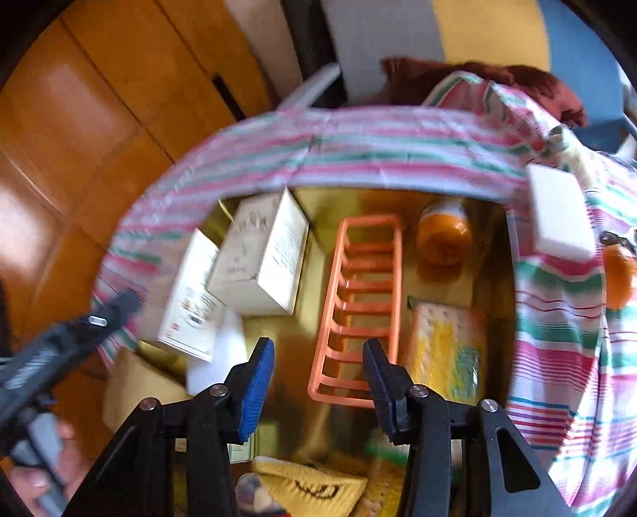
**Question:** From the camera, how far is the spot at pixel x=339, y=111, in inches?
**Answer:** approx. 13.9 inches

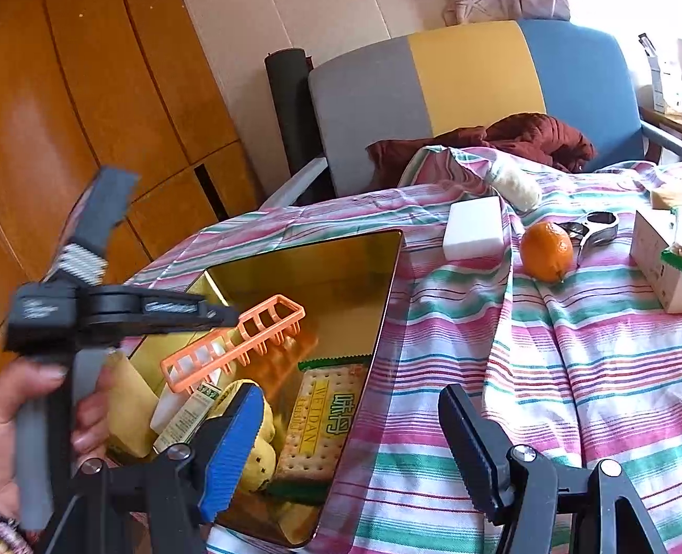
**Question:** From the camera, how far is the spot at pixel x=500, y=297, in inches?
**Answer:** approx. 9.0 inches

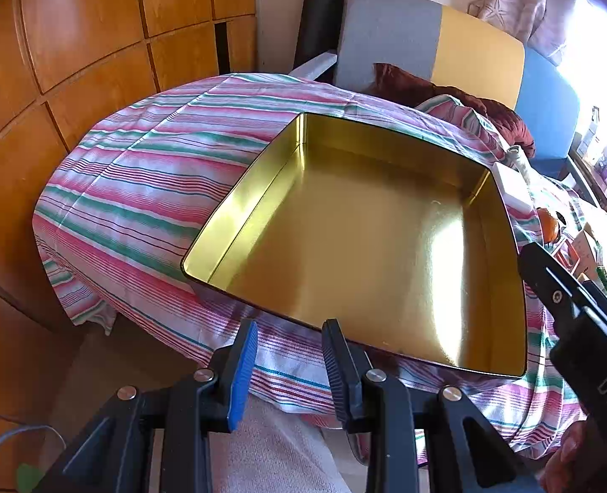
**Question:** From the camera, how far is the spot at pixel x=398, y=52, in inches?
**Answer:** approx. 29.0 inches

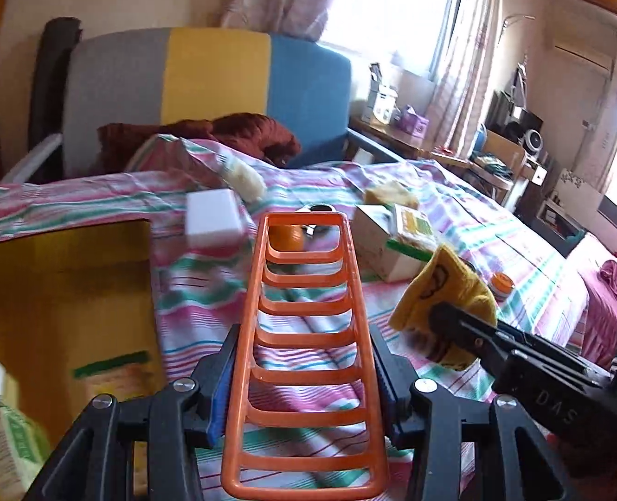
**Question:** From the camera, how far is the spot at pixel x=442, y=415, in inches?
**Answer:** approx. 2.4 inches

